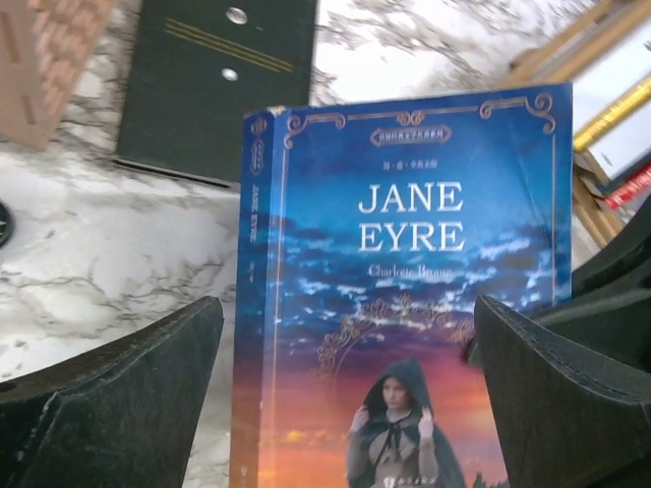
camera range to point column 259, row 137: 9 inches.
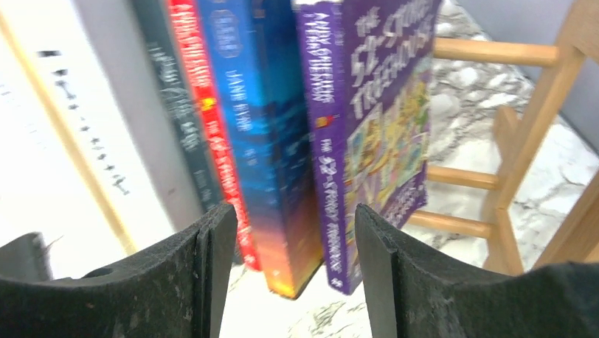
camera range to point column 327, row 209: 8 inches.
